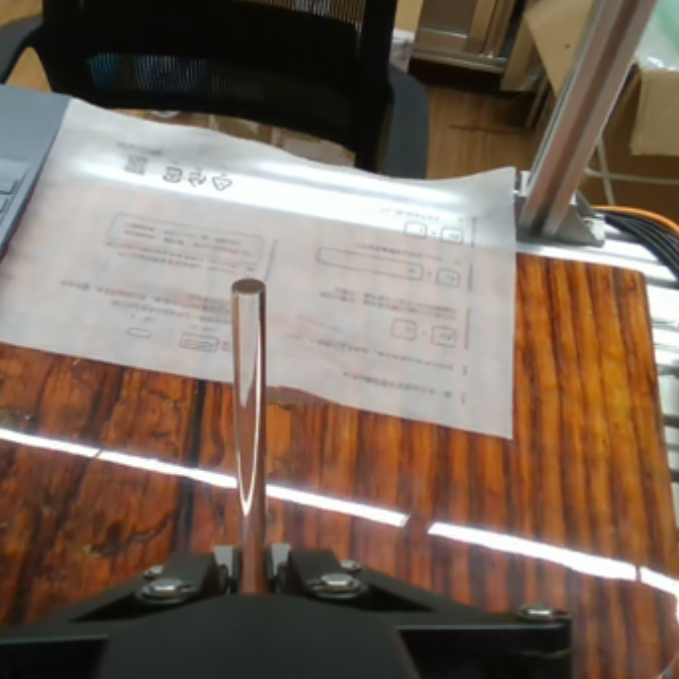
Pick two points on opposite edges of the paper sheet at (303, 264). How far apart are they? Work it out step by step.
Actual size ≈ 34.4 cm
Edge pixels: (25, 212), (513, 304)
Size in pixels = √((513 - 25)² + (304 - 212)²) = 497 px
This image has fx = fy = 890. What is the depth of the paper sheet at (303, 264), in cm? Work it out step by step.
Distance = focal length × actual size / size in pixels = 890 × 34.4 / 497 = 61.6 cm
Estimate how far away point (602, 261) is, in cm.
63.6
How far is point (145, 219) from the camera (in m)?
0.638
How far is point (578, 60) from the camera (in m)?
0.566
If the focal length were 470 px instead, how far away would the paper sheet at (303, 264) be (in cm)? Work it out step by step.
Distance = focal length × actual size / size in pixels = 470 × 34.4 / 497 = 32.5 cm
